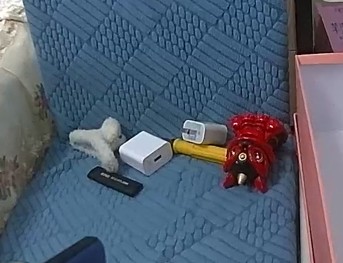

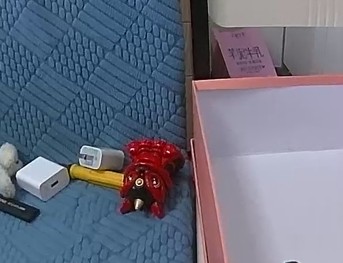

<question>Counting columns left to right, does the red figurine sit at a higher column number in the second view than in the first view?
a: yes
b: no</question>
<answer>b: no</answer>
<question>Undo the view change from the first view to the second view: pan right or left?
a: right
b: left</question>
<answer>b: left</answer>
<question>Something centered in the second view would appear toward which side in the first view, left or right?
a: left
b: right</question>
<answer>b: right</answer>
